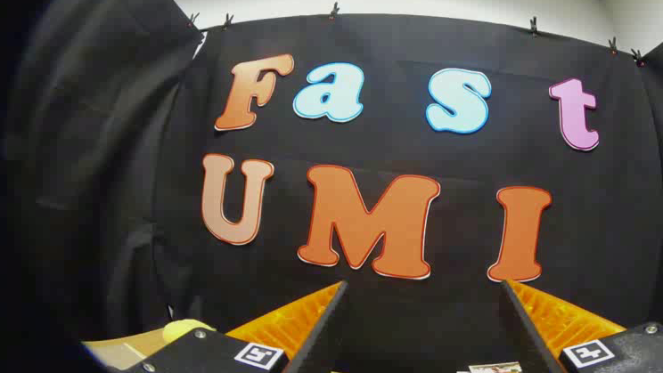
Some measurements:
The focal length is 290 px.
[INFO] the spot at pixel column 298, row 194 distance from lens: 91.4 cm
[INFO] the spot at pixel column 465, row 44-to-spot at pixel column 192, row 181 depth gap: 21.6 cm
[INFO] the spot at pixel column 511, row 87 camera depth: 81.1 cm
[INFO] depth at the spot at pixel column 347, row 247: 82.3 cm
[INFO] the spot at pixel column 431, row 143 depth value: 82.9 cm
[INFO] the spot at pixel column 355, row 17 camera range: 110.1 cm
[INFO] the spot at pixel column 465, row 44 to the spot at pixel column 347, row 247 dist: 94.8 cm
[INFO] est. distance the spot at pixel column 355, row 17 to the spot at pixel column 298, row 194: 91.1 cm
